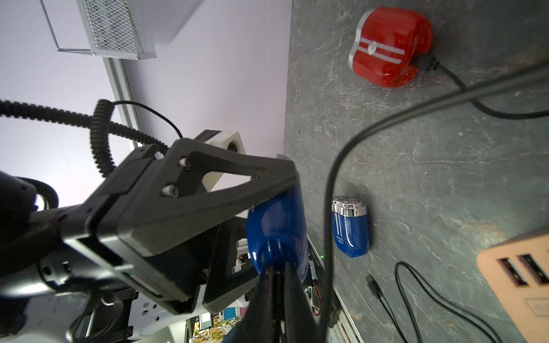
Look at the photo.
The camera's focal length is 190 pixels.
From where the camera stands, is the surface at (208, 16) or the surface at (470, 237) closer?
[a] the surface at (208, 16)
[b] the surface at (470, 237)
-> b
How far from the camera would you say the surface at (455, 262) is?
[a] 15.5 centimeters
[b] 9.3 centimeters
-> a
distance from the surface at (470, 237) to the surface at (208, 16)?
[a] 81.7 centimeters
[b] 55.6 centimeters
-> b
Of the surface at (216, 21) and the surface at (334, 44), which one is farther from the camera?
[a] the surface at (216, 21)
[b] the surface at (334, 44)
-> a
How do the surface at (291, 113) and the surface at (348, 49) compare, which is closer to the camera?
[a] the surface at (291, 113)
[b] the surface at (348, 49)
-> b
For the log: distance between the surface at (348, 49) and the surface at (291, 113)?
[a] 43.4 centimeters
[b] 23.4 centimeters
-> b
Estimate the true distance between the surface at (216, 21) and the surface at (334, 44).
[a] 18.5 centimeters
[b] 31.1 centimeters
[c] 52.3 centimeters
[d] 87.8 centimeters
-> b
